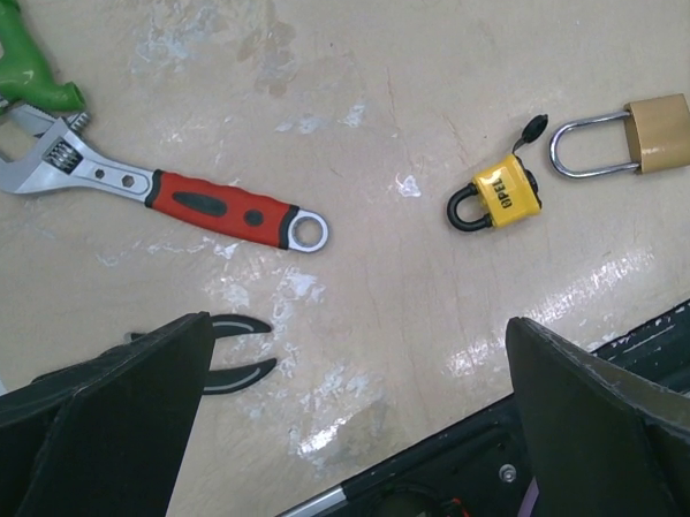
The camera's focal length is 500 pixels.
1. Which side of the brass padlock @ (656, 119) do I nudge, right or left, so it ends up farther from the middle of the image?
left
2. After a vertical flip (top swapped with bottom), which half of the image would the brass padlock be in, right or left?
right
